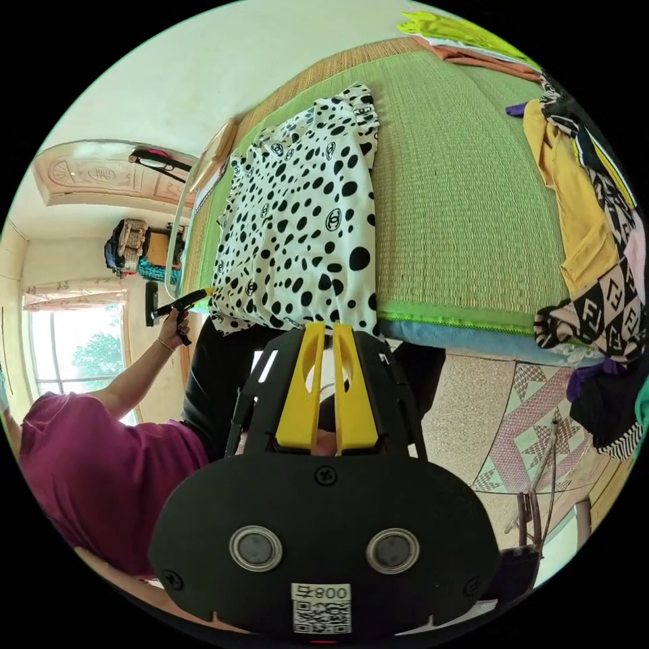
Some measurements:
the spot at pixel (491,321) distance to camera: 136 millimeters
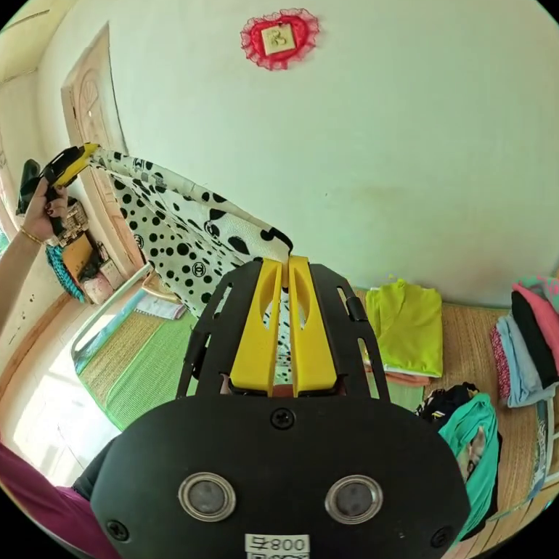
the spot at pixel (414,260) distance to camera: 709 millimeters
